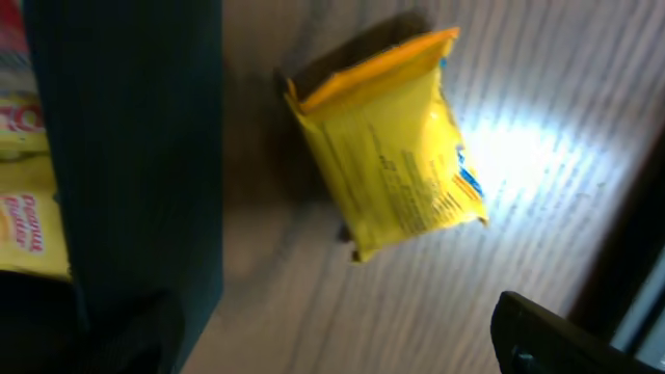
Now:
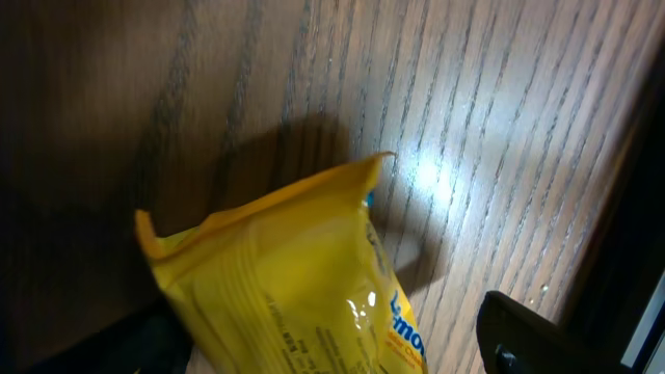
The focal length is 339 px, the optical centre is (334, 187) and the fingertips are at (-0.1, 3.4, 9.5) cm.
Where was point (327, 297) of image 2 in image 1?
[411, 128]
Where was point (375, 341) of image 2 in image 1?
[443, 166]
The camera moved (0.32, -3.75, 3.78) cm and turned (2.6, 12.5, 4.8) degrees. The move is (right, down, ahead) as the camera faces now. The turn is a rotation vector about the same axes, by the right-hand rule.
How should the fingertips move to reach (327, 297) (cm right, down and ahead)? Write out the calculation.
Same point in image 1: (411, 128)
Lens distortion: small
Corrected for the turn = (411, 128) rotated by (-2.6, -12.5, -4.8) degrees = (331, 142)
Parallax in y = 142 - 297 = -155 px
Pixels from centre = 142 - 187 = -45 px
Depth = (focal length * move down - pixels from centre * move ahead) / parallax = (339 * (-3.75) - (-45) * 3.78) / (-155) = (-1271.25 - (-170.1)) / (-155) = -1101.15 / (-155) = 7.1 cm
Right of the camera = (x - centre x) * depth / focal length = (327 - 334) * 7.1 / 339 = -0.1 cm
Down from the camera = (y - centre y) * depth / focal length = (297 - 187) * 7.1 / 339 = 2.3 cm
From the fingertips = (right, down, depth) - fingertips = (-0.1, 2.3, 7.1) - (-0.1, 3.4, 9.5) = (0.0, -1.1, -2.4) cm
Is that point where the fingertips would close? no
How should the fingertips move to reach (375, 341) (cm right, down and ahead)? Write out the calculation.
Same point in image 1: (443, 166)
Lens distortion: small
Corrected for the turn = (443, 166) rotated by (-2.6, -12.5, -4.8) degrees = (364, 176)
Parallax in y = 176 - 341 = -165 px
Pixels from centre = 176 - 187 = -11 px
Depth = (focal length * move down - pixels from centre * move ahead) / parallax = (339 * (-3.75) - (-11) * 3.78) / (-165) = (-1271.25 - (-41.58)) / (-165) = -1229.67 / (-165) = 7.5 cm
Right of the camera = (x - centre x) * depth / focal length = (375 - 334) * 7.5 / 339 = 0.9 cm
Down from the camera = (y - centre y) * depth / focal length = (341 - 187) * 7.5 / 339 = 3.4 cm
From the fingertips = (right, down, depth) - fingertips = (0.9, 3.4, 7.5) - (-0.1, 3.4, 9.5) = (1.0, 0.0, -2.0) cm
Is that point where the fingertips would close? yes
